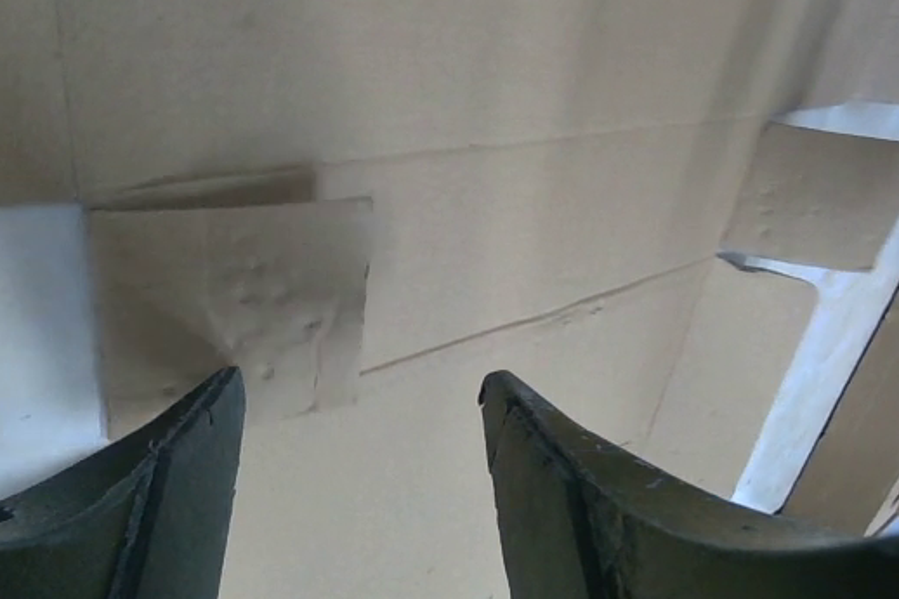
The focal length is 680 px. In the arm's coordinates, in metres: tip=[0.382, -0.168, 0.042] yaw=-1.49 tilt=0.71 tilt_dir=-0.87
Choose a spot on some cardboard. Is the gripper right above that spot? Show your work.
Cardboard: pixel (255, 290)
Going straight down, the gripper lands at: (303, 332)
Error right in the image ~ -0.013 m
Error up in the image ~ 0.016 m
Image right, in the arm's axes = (cos(yaw), sin(yaw)) = (cos(-1.49), sin(-1.49)) = (0.081, -0.997)
Image up, in the arm's axes = (-sin(yaw), cos(yaw)) = (0.997, 0.081)
Move = error right * image right + error up * image up = -0.013 * (0.081, -0.997) + 0.016 * (0.997, 0.081) = (0.015, 0.014) m
Goal = tip + move = (0.382, -0.168) + (0.015, 0.014) = (0.397, -0.154) m
Length of the move = sqrt(0.015**2 + 0.014**2) = 0.021 m
Lined up (within 0.02 m)? 0.021 >= 0.02, so no
